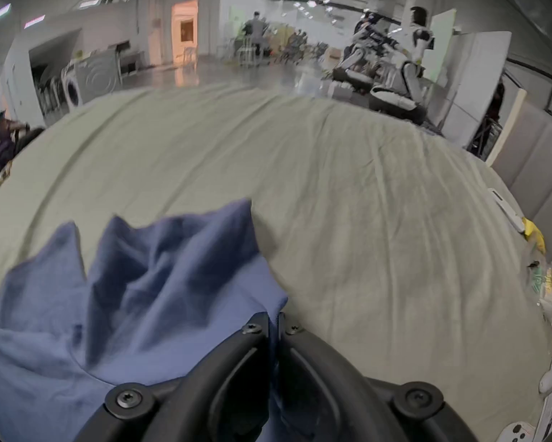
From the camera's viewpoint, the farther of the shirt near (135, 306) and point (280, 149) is point (280, 149).
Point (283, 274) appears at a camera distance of 17.5 centimeters.
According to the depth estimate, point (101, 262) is 12.5 centimeters from the camera.
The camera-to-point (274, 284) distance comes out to 14.7 centimeters.
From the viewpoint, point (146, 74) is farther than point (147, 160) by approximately 372.0 centimeters.
